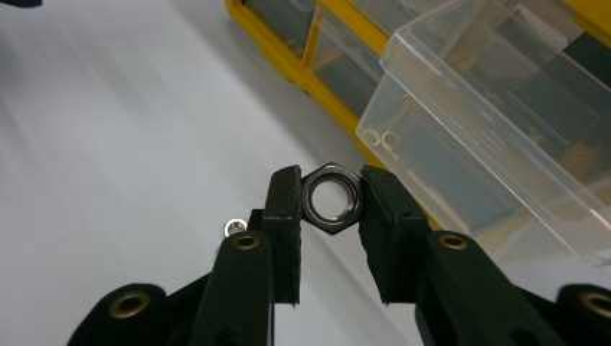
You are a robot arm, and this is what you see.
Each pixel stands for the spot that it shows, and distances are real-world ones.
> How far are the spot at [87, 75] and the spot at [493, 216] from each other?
403 mm.
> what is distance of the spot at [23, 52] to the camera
318 mm.
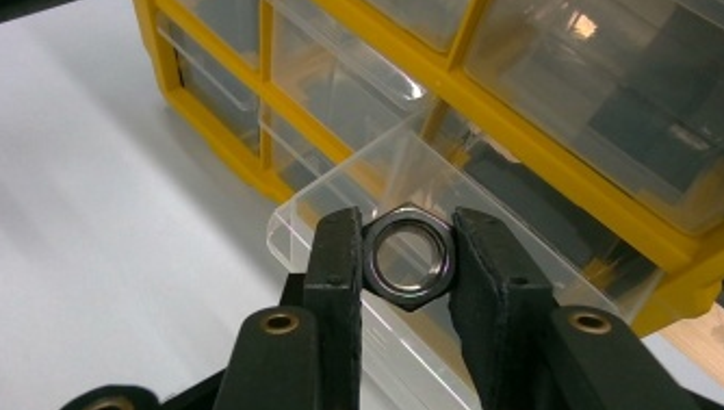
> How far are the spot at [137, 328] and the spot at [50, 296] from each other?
66 mm.
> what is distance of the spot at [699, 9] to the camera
137 mm.
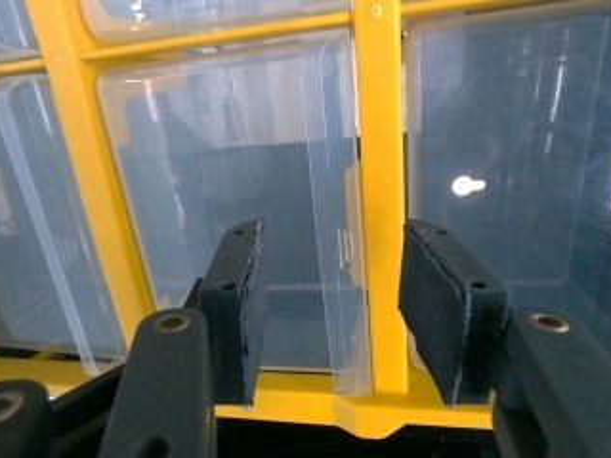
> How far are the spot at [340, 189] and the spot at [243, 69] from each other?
45 mm.
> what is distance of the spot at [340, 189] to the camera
123 mm.
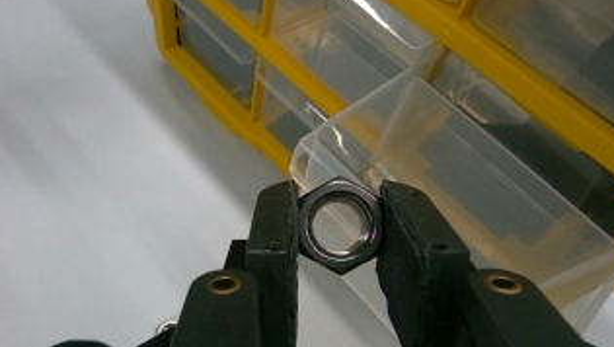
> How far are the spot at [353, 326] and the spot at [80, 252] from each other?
217 mm.
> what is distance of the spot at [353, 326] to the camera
324 mm.
